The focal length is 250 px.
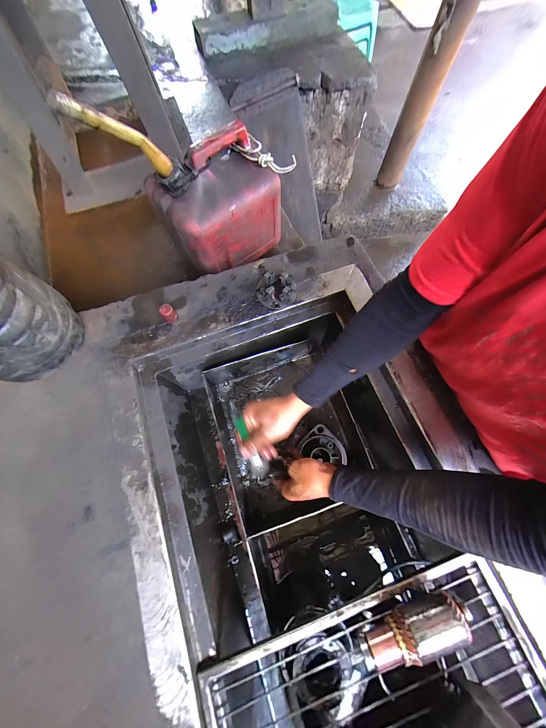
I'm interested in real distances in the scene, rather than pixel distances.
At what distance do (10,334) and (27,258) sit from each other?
0.434 m

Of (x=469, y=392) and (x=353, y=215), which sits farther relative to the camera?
(x=353, y=215)

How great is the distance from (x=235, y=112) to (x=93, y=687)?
1528mm

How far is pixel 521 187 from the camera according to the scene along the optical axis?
0.595 feet

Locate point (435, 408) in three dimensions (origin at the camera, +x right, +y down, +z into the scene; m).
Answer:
(0.275, 0.075, 0.422)

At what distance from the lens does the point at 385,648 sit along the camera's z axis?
316 mm

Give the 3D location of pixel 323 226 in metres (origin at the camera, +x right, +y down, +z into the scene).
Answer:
(0.333, -0.900, 1.631)

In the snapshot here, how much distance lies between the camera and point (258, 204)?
52.1cm

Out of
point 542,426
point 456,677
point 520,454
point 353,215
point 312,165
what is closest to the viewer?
point 542,426

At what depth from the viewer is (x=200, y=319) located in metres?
0.485

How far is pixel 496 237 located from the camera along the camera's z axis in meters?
0.207

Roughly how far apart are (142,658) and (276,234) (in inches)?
31.40

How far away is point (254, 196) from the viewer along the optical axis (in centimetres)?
51.4

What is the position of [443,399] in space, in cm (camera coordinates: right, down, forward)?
(29.3, 6.0, 42.8)

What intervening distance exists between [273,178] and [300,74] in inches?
32.55

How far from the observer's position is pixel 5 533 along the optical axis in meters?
0.365

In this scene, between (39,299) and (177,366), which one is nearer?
(39,299)

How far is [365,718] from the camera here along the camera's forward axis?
1.070 feet

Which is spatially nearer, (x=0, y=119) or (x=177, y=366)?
(x=177, y=366)

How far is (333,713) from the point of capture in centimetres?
32.9

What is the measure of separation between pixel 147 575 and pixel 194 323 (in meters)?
0.402

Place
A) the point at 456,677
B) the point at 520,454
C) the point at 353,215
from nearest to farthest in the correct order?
the point at 520,454
the point at 456,677
the point at 353,215

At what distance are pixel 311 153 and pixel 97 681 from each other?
1669mm
